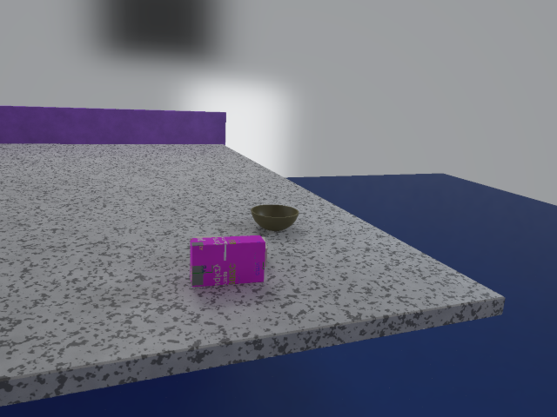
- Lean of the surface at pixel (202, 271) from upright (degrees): 0°
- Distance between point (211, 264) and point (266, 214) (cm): 31.9 centimeters
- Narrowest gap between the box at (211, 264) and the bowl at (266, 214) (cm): 18.0 centimeters
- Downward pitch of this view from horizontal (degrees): 15°
